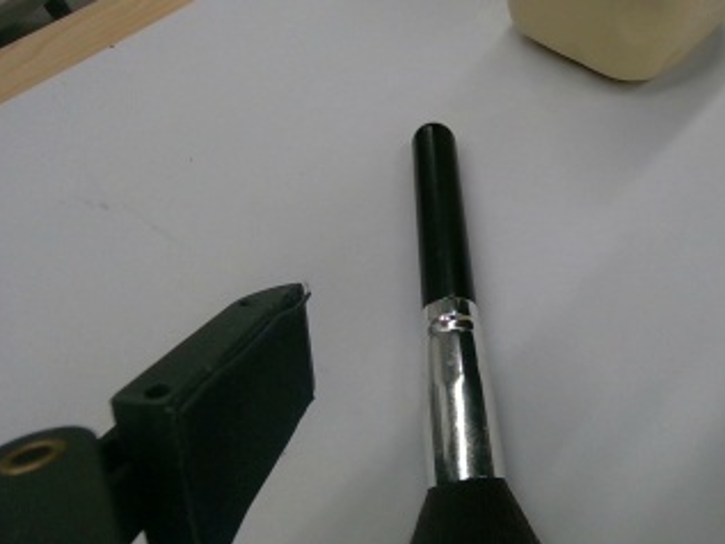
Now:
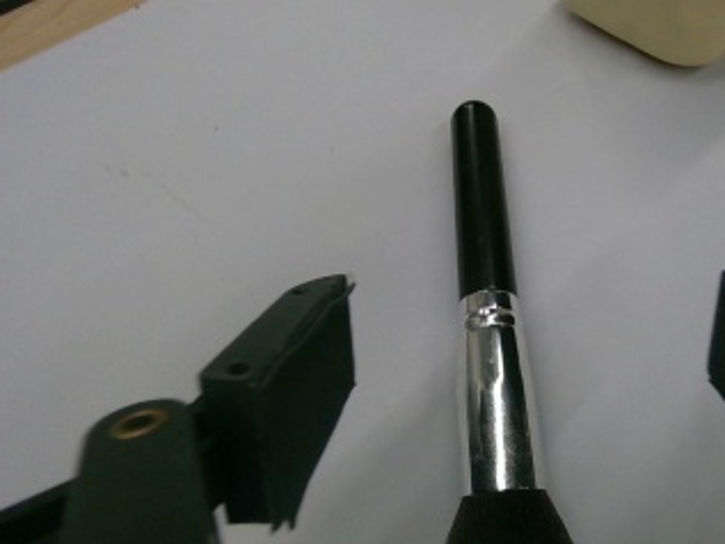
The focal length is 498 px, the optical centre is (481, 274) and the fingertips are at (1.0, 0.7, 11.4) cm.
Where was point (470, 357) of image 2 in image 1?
[432, 361]
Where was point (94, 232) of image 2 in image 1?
[75, 261]
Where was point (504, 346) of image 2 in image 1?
[463, 349]
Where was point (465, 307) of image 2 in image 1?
[427, 315]
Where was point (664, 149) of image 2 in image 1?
[613, 160]
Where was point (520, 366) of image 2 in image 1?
[479, 367]
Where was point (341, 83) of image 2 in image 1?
[309, 111]
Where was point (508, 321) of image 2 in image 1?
[467, 326]
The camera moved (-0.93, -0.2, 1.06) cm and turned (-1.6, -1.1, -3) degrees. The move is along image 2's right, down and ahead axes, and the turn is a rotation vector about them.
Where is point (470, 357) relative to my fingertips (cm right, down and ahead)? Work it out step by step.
In image 1: (432, 361)
Lens distortion: small
Corrected for the turn = (432, 361) rotated by (1.6, 1.1, 3) degrees = (438, 344)
Disparity in x = 438 - 470 = -32 px
Pixels from centre = 438 - 481 = -43 px
Depth = (focal length · move right - pixels from centre · move ahead) / disparity = (498 · (-0.93) - (-43) · 1.06) / (-32) = (-463.14 - (-45.58)) / (-32) = -417.56 / (-32) = 13.0 cm
Right of the camera = (x - centre x) · depth / focal length = (470 - 481) · 13.0 / 498 = -0.3 cm
Down from the camera = (y - centre y) · depth / focal length = (357 - 274) · 13.0 / 498 = 2.2 cm
From the fingertips = (right, down, depth) - fingertips = (-0.3, 2.2, 13.0) - (1.0, 0.7, 11.4) = (-1.3, 1.5, 1.6) cm
Is that point where the fingertips would close? no
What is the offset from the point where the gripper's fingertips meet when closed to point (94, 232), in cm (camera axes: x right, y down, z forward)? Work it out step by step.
In image 1: (75, 261)
Lens distortion: small
Corrected for the turn = (75, 261) rotated by (1.6, 1.1, 3) degrees = (92, 227)
Disparity in y = 227 - 232 = -5 px, too small to triangulate
Estimated depth ≈ 17.4 cm
Right of the camera ≈ -13.7 cm
Down from the camera ≈ -1.5 cm
From the fingertips = (right, down, depth) - fingertips = (-13.7, -1.5, 17.4) - (1.0, 0.7, 11.4) = (-14.7, -2.2, 6.0) cm
Is that point where the fingertips would close? no
